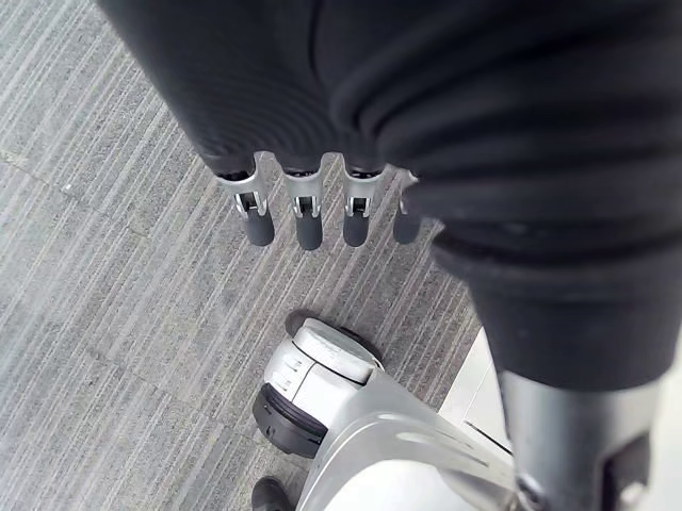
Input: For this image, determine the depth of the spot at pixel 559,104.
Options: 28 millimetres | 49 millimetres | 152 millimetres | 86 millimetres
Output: 49 millimetres
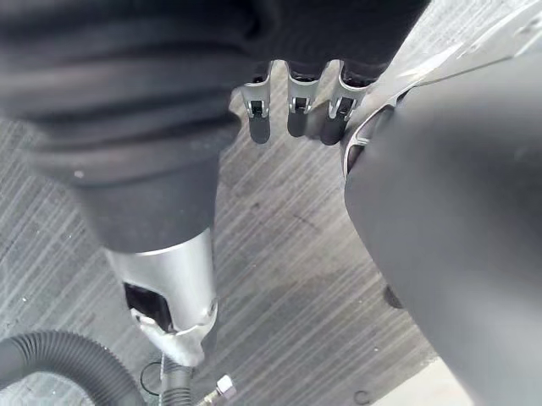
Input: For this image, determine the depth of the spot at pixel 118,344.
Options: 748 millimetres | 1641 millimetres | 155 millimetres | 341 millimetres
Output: 748 millimetres
